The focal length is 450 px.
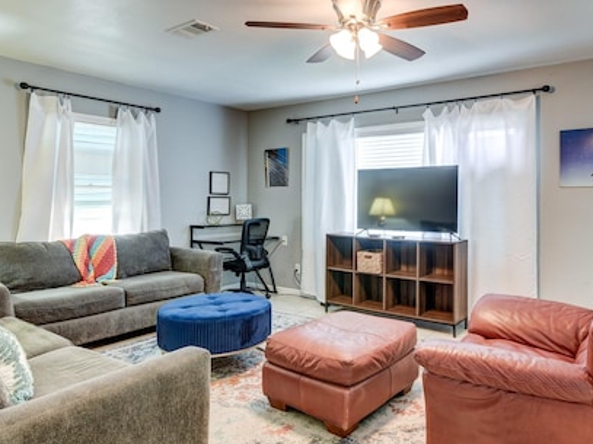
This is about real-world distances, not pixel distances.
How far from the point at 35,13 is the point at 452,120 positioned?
11.3ft

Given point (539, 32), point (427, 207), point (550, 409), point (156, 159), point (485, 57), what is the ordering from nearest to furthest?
point (550, 409), point (539, 32), point (485, 57), point (427, 207), point (156, 159)

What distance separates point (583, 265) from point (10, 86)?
5.13 metres

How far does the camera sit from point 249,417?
104 inches

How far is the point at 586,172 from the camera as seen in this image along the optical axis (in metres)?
3.52

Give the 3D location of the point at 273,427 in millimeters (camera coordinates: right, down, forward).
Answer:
(-111, 1089, 2532)

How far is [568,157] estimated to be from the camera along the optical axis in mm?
3600

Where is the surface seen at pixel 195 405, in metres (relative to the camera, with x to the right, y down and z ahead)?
(-0.35, 0.66, 1.73)

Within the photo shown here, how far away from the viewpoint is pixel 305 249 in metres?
5.43

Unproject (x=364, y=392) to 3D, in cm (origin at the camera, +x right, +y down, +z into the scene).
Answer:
(36, 87, 239)

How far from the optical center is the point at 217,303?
3.37 meters

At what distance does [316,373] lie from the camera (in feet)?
7.91

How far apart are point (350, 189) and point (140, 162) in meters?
2.24

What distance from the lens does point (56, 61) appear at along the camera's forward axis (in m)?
4.16

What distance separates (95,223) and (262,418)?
9.79 feet

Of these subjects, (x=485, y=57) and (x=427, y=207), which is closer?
(x=485, y=57)

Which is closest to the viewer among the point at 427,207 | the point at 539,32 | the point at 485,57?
the point at 539,32

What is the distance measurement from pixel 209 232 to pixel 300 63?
8.72 feet

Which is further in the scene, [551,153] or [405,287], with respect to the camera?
[405,287]

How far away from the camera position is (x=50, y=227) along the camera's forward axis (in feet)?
14.3

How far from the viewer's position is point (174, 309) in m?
3.25

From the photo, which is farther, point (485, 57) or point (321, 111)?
point (321, 111)

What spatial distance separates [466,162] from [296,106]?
2350 millimetres
